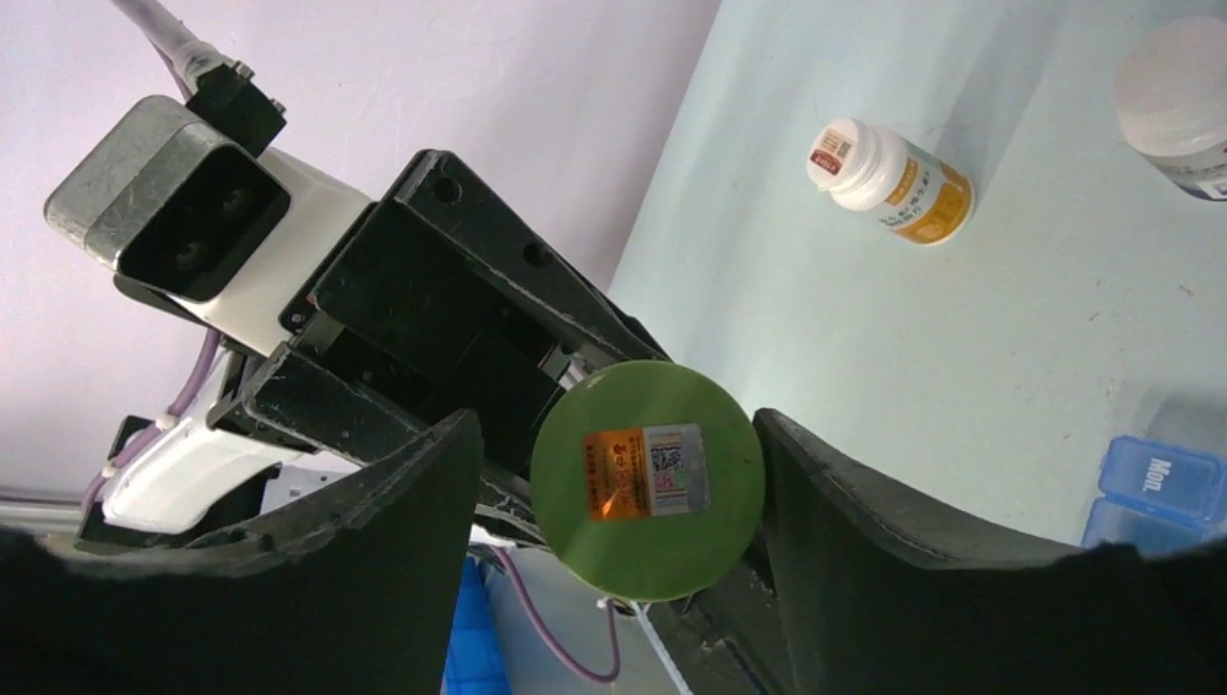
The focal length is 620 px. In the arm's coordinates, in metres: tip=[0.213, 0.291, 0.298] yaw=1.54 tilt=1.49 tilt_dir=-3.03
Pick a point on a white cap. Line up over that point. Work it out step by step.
White cap: at (1169, 86)
Where the gripper would land: (1146, 554)
Gap right in the picture ≈ 0.098 m
Gap up in the picture ≈ 0.146 m
Picture right, in the arm's axes = (cos(yaw), sin(yaw)) = (cos(1.54), sin(1.54)) = (0.031, 1.000)
Picture up, in the arm's axes = (-sin(yaw), cos(yaw)) = (-1.000, 0.031)
Move = gap right × picture right + gap up × picture up = 0.098 × (0.031, 1.000) + 0.146 × (-1.000, 0.031) = (-0.143, 0.103) m
Goal = tip + move = (0.213, 0.291) + (-0.143, 0.103) = (0.070, 0.394) m
Distance to move = √((-0.143)² + 0.103²) = 0.176 m
Lined up already (within 0.02 m)? 0.176 ≥ 0.02, so no
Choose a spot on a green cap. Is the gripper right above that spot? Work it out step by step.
Green cap: at (650, 481)
Where the gripper would land: (1146, 554)
Gap right in the picture ≈ 0.016 m (measured in the arm's xy plane; from this camera angle, the point appears left of the landing spot)
Gap up in the picture ≈ -0.020 m (measured in the arm's xy plane; from this camera angle, the point appears above the landing spot)
Picture right, in the arm's axes = (cos(yaw), sin(yaw)) = (cos(1.54), sin(1.54)) = (0.031, 1.000)
Picture up, in the arm's axes = (-sin(yaw), cos(yaw)) = (-1.000, 0.031)
Move = gap right × picture right + gap up × picture up = 0.016 × (0.031, 1.000) + (-0.020) × (-1.000, 0.031) = (0.020, 0.015) m
Goal = tip + move = (0.213, 0.291) + (0.020, 0.015) = (0.233, 0.306) m
Distance to move = √(0.020² + 0.015²) = 0.025 m
Lined up (within 0.02 m)? 0.025 ≥ 0.02, so no
